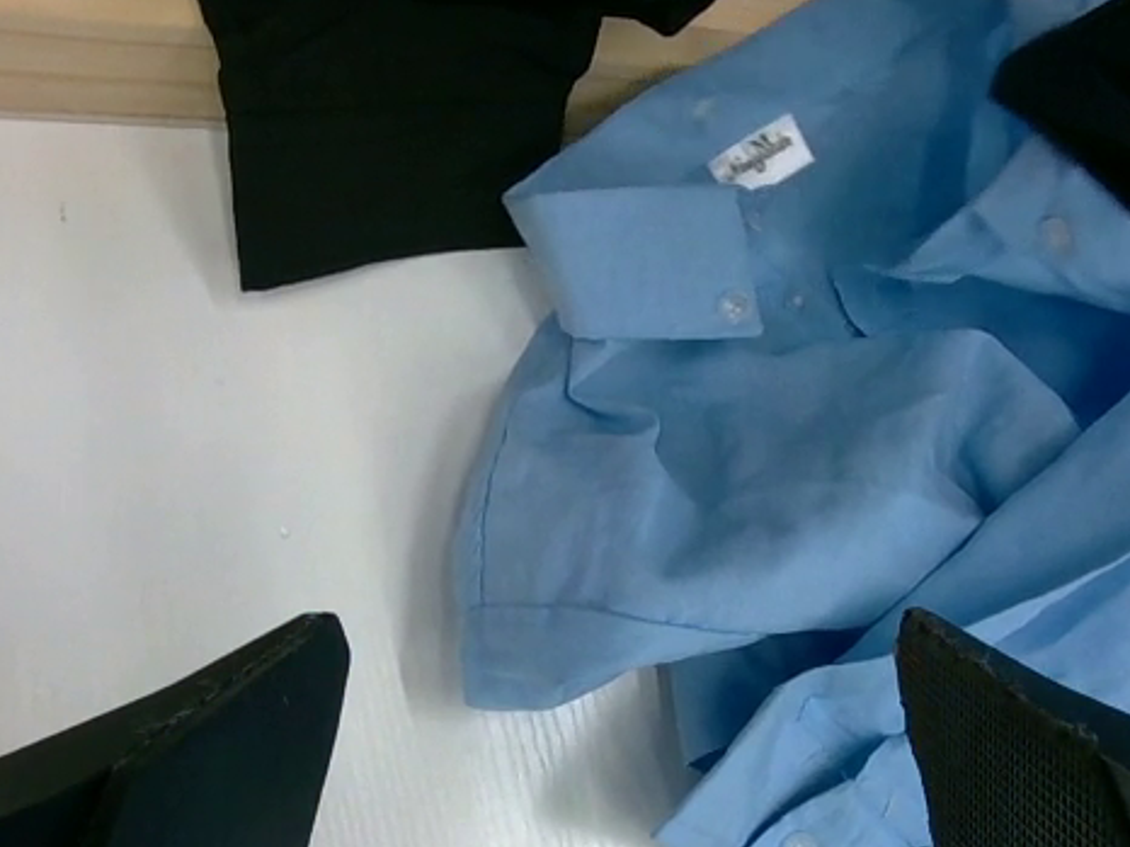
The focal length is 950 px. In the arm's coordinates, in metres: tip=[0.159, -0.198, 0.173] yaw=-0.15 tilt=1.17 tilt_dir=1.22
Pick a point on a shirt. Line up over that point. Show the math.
Shirt: pixel (864, 365)
Where the gripper would land: (398, 696)
Gap right in the picture ≈ 0.148 m
Gap up in the picture ≈ 0.116 m
Picture right, in the arm's axes = (cos(yaw), sin(yaw)) = (cos(-0.15), sin(-0.15)) = (0.989, -0.149)
Picture up, in the arm's axes = (-sin(yaw), cos(yaw)) = (0.149, 0.989)
Move = gap right × picture right + gap up × picture up = 0.148 × (0.989, -0.149) + 0.116 × (0.149, 0.989) = (0.164, 0.093) m
Target = tip + move = (0.159, -0.198) + (0.164, 0.093) = (0.323, -0.105) m
Length of the move = √(0.164² + 0.093²) = 0.189 m
Lined up before the move (within 0.02 m)? 0.189 ≥ 0.02, so no
